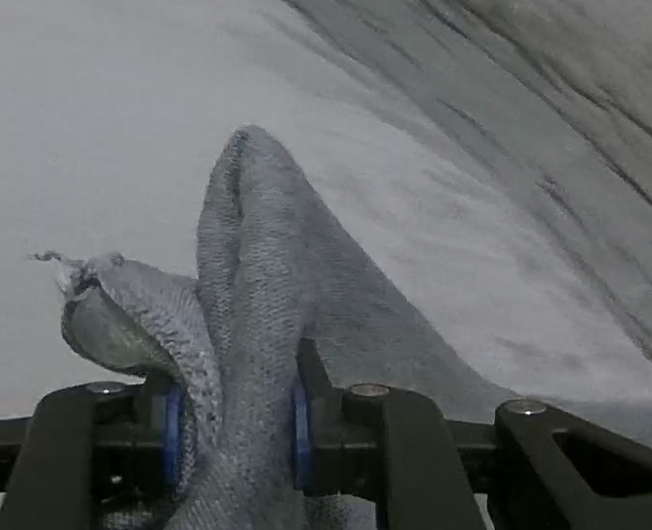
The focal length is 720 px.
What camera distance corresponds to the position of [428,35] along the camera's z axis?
0.75 meters

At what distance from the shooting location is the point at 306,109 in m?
0.62

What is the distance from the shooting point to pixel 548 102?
0.67 meters

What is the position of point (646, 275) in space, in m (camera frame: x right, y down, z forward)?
(0.270, 0.014, 0.566)

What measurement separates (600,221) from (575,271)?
5.8 centimetres

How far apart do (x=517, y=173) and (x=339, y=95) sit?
18.2 centimetres

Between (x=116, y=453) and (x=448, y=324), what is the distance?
38.7 centimetres

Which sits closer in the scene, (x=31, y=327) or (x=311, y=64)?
(x=31, y=327)

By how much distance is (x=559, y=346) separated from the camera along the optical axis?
497 millimetres

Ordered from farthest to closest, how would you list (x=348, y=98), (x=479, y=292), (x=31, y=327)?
1. (x=348, y=98)
2. (x=479, y=292)
3. (x=31, y=327)

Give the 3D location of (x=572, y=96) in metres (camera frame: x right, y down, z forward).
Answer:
(0.239, -0.155, 0.652)

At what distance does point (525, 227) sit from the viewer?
599 millimetres

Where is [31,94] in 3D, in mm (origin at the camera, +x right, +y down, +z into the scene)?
(-205, -118, 466)

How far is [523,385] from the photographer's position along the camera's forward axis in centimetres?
45.0

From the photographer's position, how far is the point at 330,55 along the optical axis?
0.73 metres

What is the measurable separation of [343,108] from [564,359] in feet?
1.00

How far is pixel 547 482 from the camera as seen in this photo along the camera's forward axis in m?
0.08

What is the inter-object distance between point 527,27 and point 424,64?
0.388 ft

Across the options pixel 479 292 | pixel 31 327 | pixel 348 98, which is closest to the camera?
pixel 31 327

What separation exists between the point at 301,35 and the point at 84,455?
0.73 metres

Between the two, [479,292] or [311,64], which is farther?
[311,64]

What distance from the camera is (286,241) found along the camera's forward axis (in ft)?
0.50
